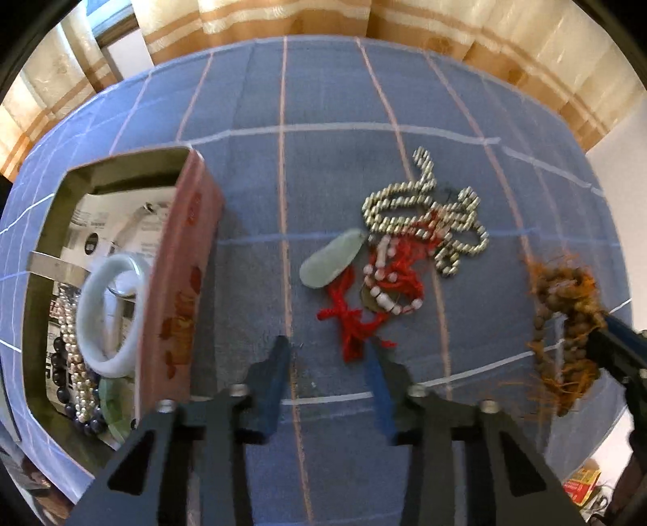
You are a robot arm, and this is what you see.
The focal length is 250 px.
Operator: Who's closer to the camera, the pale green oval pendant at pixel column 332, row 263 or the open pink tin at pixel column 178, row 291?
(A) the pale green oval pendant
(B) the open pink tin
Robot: B
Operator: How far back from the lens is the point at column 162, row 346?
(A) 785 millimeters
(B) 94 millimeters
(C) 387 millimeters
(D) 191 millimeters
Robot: B
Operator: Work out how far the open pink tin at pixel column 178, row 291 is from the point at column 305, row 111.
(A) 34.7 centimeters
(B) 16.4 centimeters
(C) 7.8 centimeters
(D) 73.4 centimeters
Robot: B
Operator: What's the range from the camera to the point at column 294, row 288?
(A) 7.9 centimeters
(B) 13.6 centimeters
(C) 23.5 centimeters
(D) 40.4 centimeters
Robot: B
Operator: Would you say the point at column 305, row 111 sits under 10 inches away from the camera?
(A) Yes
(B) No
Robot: A
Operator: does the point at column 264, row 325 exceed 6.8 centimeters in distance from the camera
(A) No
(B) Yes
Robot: B
